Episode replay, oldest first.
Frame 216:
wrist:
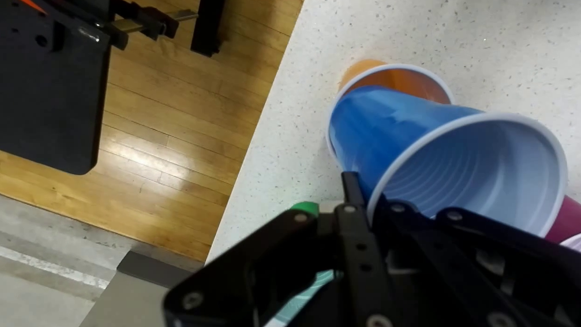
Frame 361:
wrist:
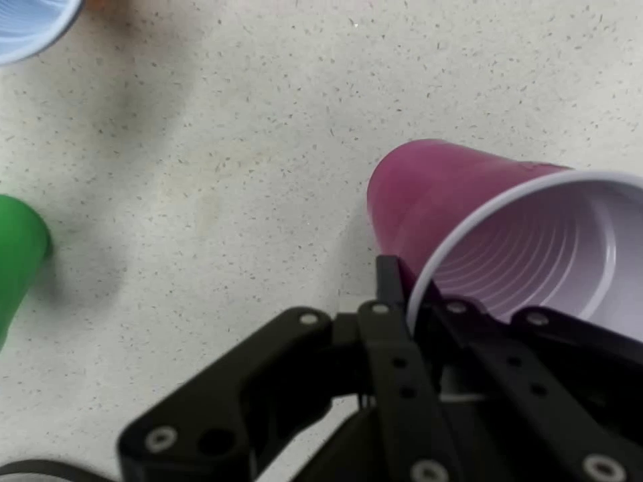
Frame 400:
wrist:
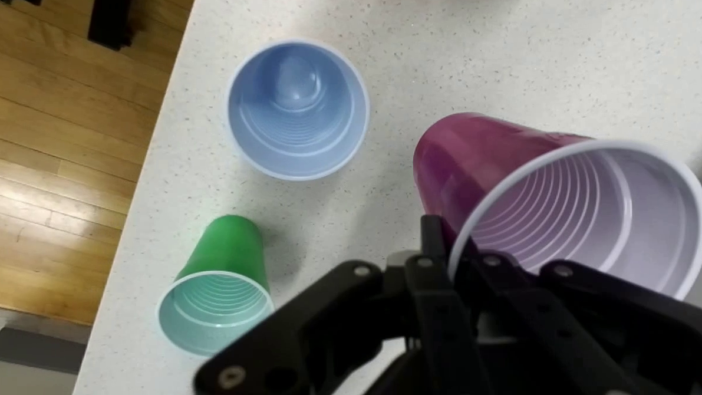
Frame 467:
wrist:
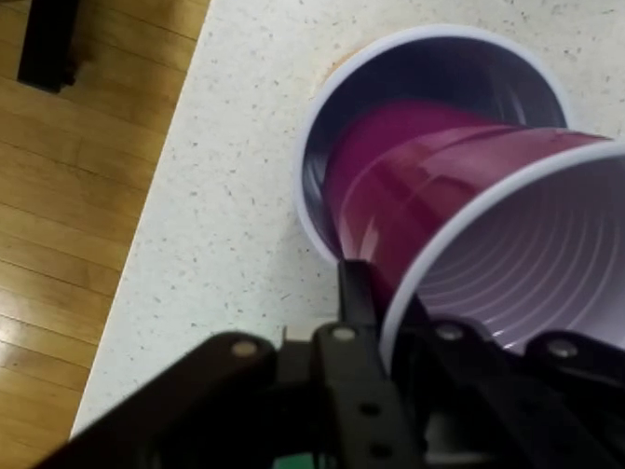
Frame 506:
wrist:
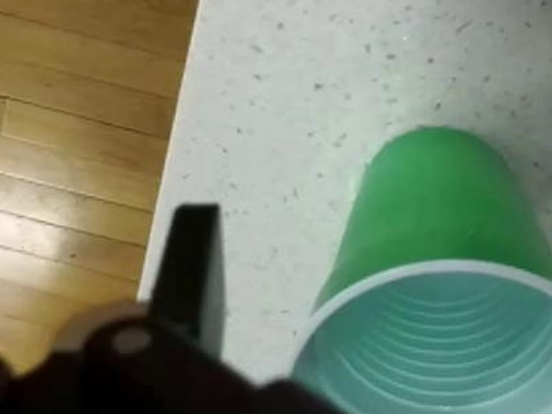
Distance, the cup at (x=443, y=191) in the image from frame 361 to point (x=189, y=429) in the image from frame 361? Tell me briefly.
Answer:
Somewhere around 0.109 metres.
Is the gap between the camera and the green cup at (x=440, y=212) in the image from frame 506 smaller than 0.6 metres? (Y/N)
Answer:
Y
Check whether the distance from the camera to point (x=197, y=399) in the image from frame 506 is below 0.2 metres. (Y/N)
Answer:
Y
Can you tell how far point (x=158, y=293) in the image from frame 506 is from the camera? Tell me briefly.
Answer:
Its depth is about 0.131 metres.
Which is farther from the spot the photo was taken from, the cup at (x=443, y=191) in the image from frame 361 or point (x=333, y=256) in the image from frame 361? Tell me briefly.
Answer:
That's point (x=333, y=256) in the image from frame 361.
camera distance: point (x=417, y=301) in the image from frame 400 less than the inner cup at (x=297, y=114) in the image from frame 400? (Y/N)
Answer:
Y
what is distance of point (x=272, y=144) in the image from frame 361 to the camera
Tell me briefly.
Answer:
About 0.307 metres.
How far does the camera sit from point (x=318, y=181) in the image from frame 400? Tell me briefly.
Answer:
Depth: 0.430 metres.
